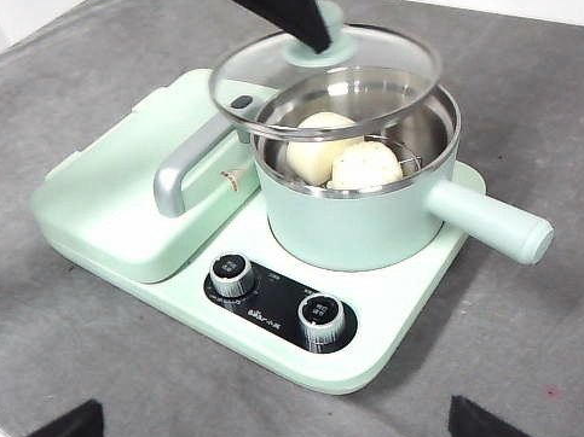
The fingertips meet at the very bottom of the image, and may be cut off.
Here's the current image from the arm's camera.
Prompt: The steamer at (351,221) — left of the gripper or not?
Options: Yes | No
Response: No

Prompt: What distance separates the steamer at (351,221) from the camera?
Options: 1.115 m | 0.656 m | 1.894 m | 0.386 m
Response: 0.386 m

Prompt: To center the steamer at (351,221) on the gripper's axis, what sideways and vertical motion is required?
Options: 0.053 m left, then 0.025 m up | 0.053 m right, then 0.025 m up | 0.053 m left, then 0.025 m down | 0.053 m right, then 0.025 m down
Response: 0.053 m right, then 0.025 m down

